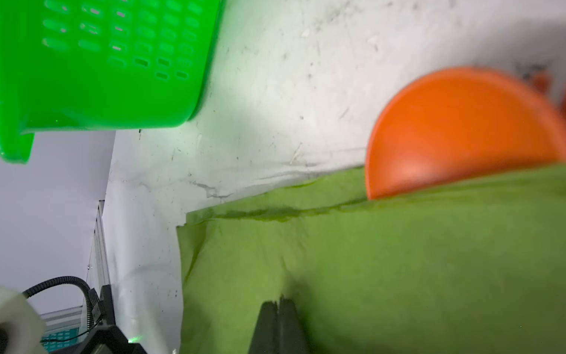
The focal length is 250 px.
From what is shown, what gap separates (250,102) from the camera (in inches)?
5.20

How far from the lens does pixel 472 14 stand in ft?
0.204

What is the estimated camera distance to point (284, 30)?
11.5 cm

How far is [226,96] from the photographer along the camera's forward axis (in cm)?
15.2

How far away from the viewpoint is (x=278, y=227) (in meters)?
0.102

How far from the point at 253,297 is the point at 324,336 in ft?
0.137

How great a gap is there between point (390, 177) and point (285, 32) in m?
0.082

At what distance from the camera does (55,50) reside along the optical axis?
4.24 inches

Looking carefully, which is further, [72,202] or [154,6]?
[72,202]

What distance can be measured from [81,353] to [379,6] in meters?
0.208

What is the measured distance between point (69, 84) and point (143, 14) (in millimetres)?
50

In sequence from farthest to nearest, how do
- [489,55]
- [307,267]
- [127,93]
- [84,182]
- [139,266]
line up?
[84,182]
[139,266]
[127,93]
[307,267]
[489,55]

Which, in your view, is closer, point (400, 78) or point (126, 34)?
point (400, 78)

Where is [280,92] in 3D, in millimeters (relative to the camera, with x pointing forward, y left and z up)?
(114, 1, 36)

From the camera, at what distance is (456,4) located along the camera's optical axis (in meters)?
0.065

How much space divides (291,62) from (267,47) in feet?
0.075

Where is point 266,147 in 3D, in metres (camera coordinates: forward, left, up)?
(0.119, 0.008, 0.013)

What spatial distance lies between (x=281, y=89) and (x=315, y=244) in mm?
65

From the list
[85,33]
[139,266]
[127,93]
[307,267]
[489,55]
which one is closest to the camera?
[489,55]

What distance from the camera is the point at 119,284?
336mm

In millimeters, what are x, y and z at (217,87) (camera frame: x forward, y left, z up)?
(161, 43, 55)

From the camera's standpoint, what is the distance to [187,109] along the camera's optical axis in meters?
0.170
